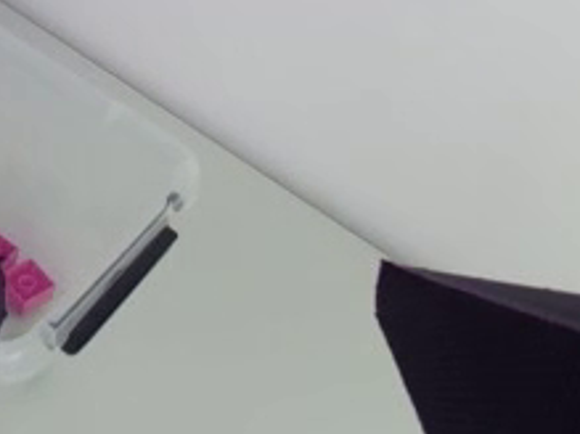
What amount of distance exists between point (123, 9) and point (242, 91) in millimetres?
170

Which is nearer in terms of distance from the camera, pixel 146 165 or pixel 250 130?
pixel 146 165

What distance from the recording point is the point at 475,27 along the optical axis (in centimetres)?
51.9

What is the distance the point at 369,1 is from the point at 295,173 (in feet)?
0.696

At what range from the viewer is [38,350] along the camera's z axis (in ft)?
0.778

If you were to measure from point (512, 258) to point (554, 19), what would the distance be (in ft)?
0.845

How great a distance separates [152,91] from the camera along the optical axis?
68.3 cm

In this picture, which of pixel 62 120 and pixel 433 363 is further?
pixel 62 120

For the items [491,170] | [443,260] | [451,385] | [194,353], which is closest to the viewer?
[451,385]

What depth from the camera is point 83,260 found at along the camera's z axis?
0.429m

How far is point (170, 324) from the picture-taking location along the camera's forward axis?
19.00 inches

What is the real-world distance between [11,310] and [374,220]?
39.5 cm

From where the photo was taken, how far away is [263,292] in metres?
0.550

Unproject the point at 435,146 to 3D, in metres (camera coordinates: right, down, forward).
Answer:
(0.148, -0.067, 0.594)

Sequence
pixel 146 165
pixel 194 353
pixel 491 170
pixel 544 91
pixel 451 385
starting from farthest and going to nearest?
1. pixel 491 170
2. pixel 544 91
3. pixel 194 353
4. pixel 146 165
5. pixel 451 385

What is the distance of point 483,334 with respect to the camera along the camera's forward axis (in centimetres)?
7.8

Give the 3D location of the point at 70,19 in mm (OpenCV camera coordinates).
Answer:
(-267, -239, 672)

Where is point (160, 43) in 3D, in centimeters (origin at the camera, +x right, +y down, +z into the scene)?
(-14.4, -19.4, 64.6)

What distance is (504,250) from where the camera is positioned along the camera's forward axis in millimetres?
625

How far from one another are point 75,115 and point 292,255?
0.969ft

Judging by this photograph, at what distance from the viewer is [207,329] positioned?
0.496 metres

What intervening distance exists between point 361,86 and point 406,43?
2.56 inches

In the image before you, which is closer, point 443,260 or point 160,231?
point 160,231
